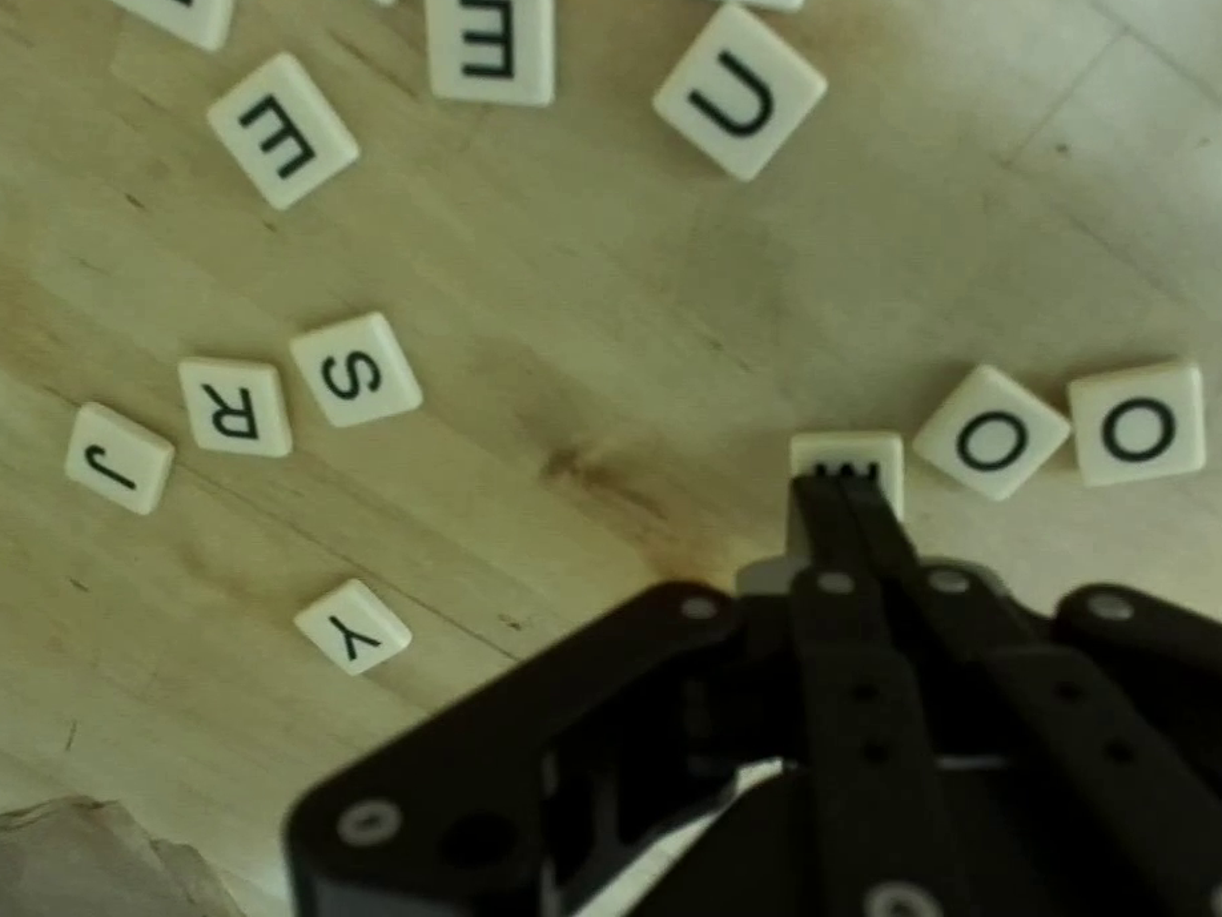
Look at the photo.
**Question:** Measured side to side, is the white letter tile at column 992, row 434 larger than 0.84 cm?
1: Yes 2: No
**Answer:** 1: Yes

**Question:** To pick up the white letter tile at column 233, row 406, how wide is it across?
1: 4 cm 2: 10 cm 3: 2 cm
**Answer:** 3: 2 cm

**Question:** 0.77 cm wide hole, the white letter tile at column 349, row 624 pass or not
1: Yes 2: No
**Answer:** 2: No

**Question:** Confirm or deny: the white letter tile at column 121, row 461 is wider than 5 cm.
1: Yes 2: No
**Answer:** 2: No

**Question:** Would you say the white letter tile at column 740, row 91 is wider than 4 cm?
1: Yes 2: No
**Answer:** 2: No

